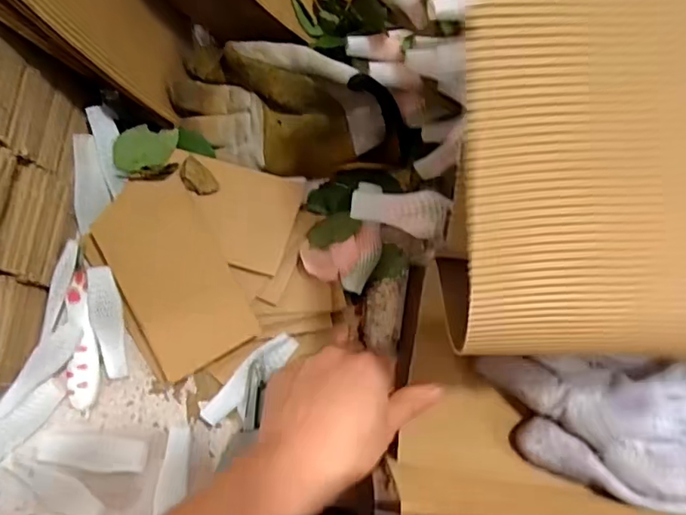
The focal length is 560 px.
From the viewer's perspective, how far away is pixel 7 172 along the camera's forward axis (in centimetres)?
37.3

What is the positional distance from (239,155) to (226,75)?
2.76 inches

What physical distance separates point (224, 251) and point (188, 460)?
0.545 ft

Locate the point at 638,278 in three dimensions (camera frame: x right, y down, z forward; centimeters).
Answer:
(12.4, 0.9, 23.4)

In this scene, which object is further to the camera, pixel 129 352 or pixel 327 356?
pixel 129 352

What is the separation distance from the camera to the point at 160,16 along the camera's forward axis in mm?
434

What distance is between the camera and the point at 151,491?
1.390 feet

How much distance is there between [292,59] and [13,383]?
0.330 m

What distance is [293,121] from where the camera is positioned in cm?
47.1

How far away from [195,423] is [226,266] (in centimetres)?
13.2

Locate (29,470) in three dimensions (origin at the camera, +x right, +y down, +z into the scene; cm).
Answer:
(-24.1, 16.3, 42.8)

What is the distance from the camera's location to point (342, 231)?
442 mm

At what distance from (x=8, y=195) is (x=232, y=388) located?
21.0 centimetres

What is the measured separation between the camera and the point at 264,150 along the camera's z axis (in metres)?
0.467

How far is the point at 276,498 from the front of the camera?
285 millimetres

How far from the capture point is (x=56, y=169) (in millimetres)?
425

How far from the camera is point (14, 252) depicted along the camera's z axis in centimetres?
39.5

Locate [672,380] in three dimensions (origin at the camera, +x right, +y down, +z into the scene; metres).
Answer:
(0.210, 0.079, 0.354)

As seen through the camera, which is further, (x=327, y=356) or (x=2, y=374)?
(x=2, y=374)

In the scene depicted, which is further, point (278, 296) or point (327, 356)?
point (278, 296)

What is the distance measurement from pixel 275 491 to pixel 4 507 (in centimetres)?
28.2
